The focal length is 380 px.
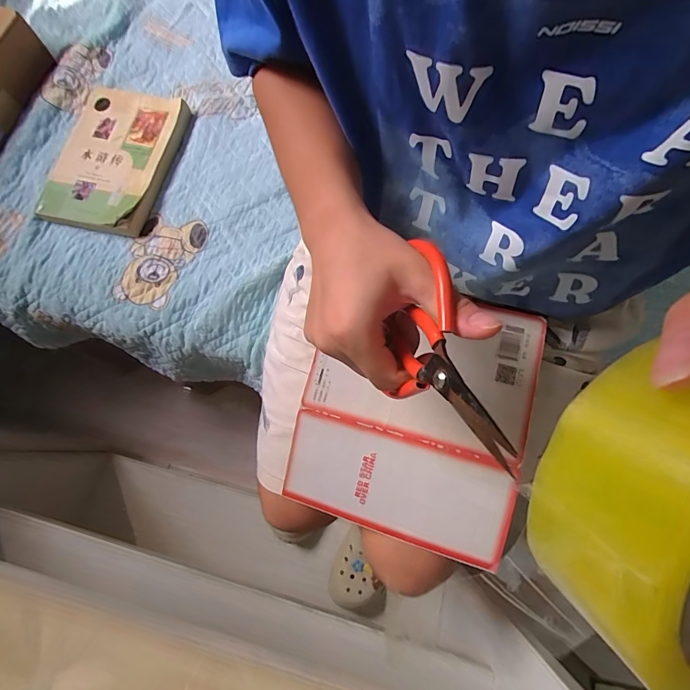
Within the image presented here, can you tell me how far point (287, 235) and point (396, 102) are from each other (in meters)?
0.339

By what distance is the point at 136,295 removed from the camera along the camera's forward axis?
21.51 inches

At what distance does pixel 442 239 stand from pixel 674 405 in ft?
0.830

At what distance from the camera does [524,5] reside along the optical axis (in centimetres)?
17.9

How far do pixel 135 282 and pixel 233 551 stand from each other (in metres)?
0.695

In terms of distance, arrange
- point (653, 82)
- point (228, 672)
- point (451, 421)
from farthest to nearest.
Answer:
point (451, 421), point (228, 672), point (653, 82)

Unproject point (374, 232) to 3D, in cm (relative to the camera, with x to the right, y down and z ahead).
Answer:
(1.9, -7.1, 24.2)

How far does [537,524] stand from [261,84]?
380 millimetres

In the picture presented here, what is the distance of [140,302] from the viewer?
1.787ft

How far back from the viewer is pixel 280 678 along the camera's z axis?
23.6 cm

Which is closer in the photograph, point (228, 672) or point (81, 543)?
point (228, 672)

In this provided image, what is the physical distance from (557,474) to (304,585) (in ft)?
2.739

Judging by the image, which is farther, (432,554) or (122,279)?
(122,279)

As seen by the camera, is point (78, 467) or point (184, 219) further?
point (78, 467)

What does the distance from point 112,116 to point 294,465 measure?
629mm

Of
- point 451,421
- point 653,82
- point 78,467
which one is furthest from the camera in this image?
point 78,467

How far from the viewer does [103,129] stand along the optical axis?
60.6cm

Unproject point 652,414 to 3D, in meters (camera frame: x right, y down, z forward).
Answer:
(0.089, 0.020, 0.111)

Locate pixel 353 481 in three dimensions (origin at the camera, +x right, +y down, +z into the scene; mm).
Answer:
(9, 131, 368)

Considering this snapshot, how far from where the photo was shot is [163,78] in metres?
0.655

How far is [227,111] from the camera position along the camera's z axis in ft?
2.063

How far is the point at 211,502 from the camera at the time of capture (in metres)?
0.959

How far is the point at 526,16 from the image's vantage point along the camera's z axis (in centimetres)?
18.2
